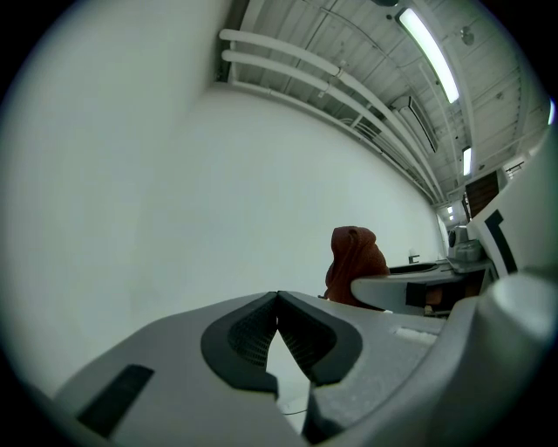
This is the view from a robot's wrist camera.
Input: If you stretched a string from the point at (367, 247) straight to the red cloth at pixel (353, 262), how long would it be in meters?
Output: 0.023 m
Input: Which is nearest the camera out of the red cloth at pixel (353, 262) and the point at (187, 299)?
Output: Pretty sure it's the red cloth at pixel (353, 262).
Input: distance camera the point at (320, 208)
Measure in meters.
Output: 0.739 m or so.
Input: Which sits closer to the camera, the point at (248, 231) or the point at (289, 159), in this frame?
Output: Looks like the point at (248, 231).
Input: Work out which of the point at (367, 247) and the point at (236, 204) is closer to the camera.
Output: That's the point at (367, 247).
